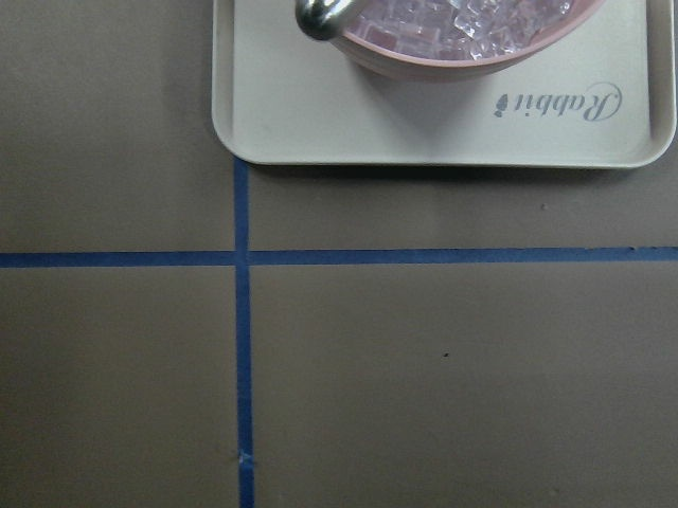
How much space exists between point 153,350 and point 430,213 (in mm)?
209

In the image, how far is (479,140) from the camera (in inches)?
13.12

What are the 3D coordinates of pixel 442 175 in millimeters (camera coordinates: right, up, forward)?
(70, 56, 336)

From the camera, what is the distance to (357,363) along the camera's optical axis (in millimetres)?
331

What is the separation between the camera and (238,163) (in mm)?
336

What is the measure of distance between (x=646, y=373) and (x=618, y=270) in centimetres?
7.2

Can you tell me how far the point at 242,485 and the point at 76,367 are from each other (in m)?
0.136

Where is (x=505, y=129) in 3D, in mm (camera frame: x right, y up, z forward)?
(113, 86, 334)

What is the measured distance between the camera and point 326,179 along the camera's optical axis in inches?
13.22

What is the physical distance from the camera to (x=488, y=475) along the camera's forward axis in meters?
0.328

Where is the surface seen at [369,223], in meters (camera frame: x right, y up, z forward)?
(0.020, 0.023, 0.335)

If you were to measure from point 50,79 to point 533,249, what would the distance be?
351mm

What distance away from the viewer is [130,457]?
0.328 metres

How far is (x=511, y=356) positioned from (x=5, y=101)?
0.387 meters

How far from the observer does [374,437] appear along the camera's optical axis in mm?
329

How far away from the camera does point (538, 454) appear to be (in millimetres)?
329

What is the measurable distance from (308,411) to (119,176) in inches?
8.06

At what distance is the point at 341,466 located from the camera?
32.8 centimetres
